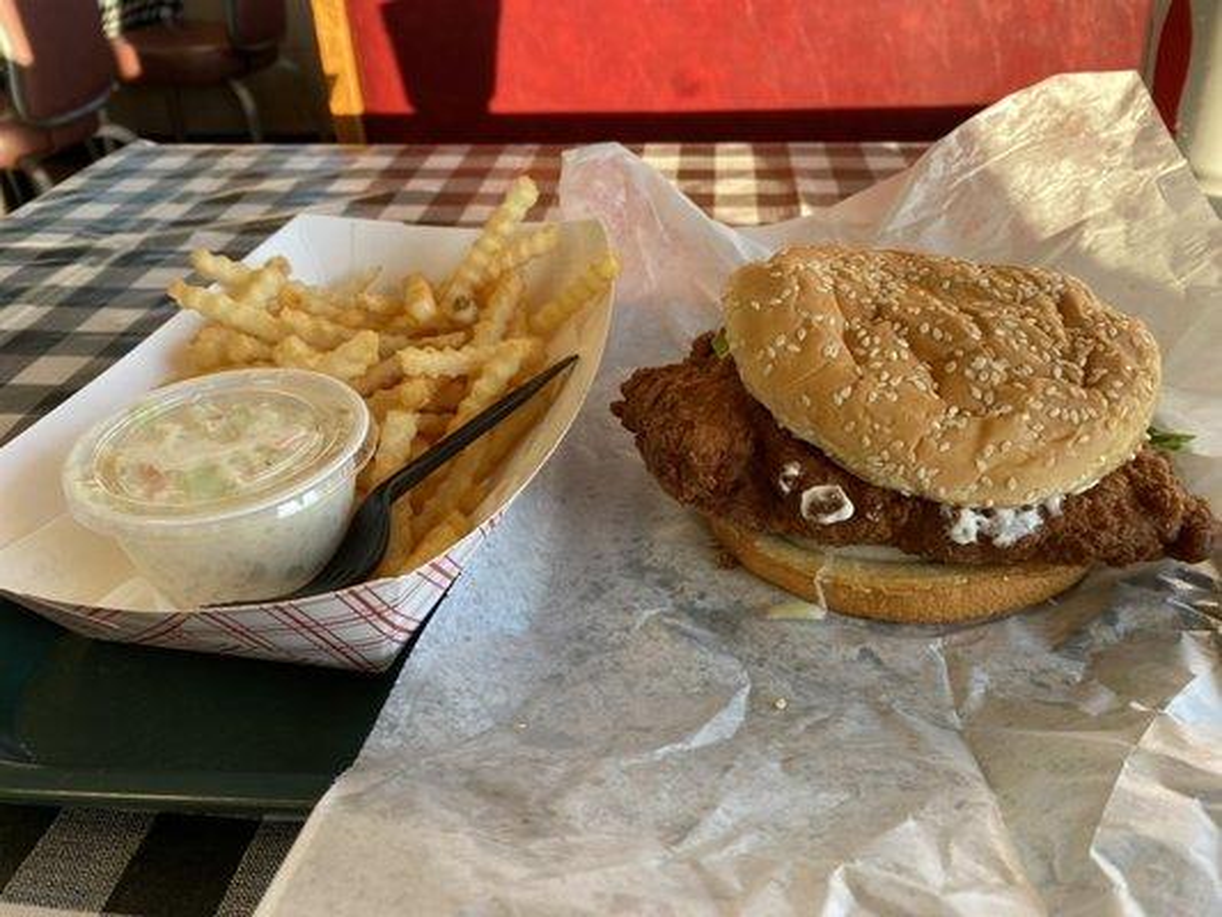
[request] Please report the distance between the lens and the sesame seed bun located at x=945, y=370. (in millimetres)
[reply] Estimated at 449 mm.
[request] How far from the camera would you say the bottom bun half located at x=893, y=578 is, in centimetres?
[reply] Approximately 46.2 cm.
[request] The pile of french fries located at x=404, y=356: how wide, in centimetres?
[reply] Just about 12.5 cm.
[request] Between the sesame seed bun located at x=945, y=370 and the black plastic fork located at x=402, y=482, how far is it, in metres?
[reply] Around 0.150 m, point to point.
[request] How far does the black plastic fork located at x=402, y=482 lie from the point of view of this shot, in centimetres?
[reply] It's roughly 45.5 cm from the lens.
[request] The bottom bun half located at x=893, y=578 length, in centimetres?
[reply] I'd put the bottom bun half located at x=893, y=578 at 10.3 cm.
